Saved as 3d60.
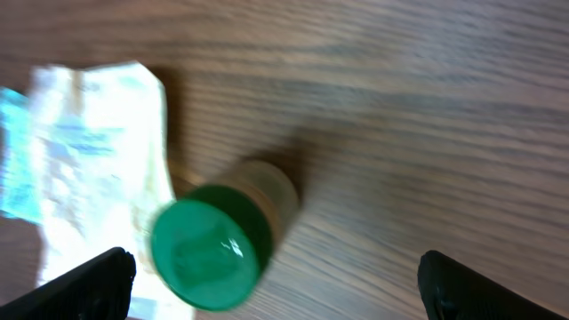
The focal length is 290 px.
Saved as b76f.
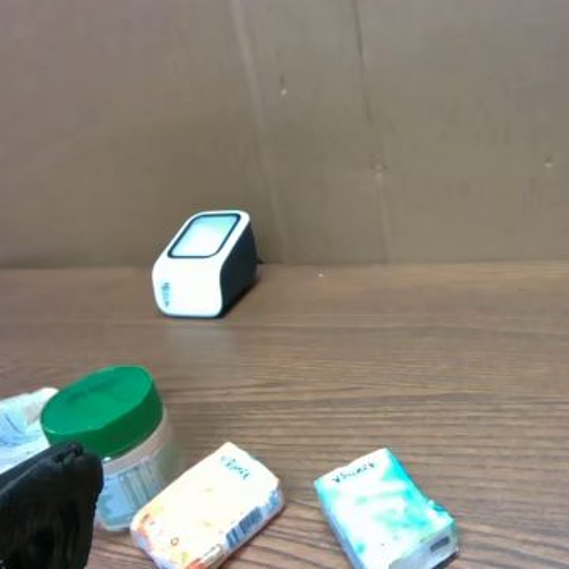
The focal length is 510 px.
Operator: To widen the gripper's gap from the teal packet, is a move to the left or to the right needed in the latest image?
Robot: left
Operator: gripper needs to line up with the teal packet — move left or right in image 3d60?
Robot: left
